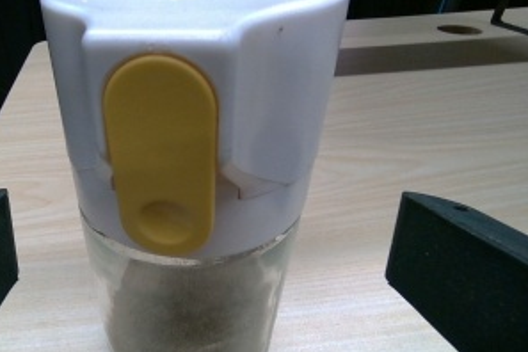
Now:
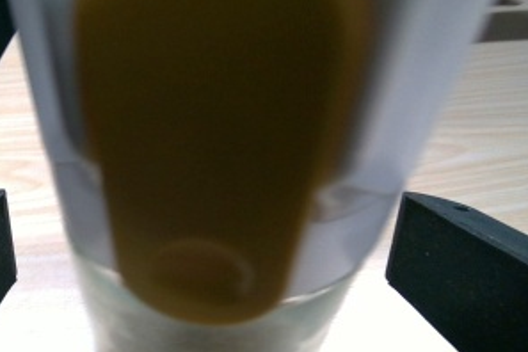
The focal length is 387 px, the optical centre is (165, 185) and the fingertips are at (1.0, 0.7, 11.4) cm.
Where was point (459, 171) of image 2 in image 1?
[418, 182]
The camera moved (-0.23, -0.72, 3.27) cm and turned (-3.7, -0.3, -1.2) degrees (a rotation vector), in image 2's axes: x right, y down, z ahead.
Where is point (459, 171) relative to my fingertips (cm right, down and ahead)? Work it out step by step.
Match in image 1: (418, 182)
Lens distortion: small
Without the rotation = (418, 182) rotated by (3.7, 0.3, 1.2) degrees = (422, 162)
Shift in x = 422 − 459 = -37 px
Pixels from centre = 422 − 165 = 257 px
Depth = (focal length × move right − pixels from centre × move ahead) ÷ shift = (387 × (-0.23) − 257 × 3.27) ÷ (-37) = (-89.01 − 840.39) ÷ (-37) = -929.4 ÷ (-37) = 25.1 cm
Right of the camera ≈ 19.3 cm
Down from the camera ≈ -0.9 cm
Offset = (right, down, depth) − fingertips = (19.3, -0.9, 25.1) − (1.0, 0.7, 11.4) = (18.3, -1.6, 13.7) cm
Between the fingers? no
